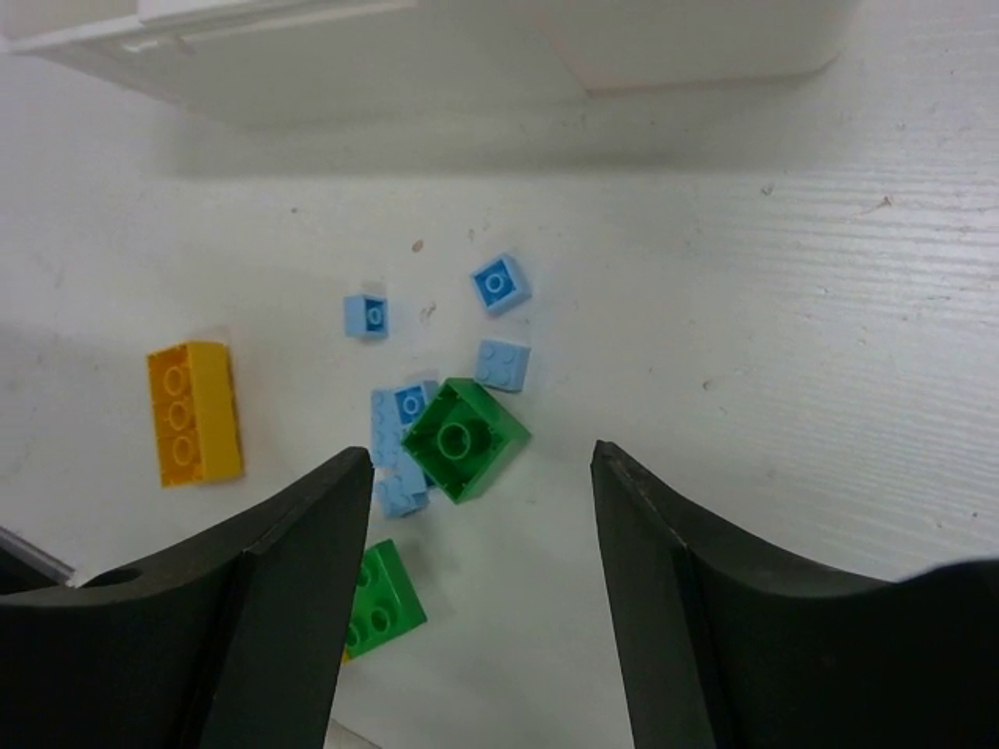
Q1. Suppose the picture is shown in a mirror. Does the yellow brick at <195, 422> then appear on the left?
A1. no

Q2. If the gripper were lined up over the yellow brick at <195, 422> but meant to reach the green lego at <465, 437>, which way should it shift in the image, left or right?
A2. right

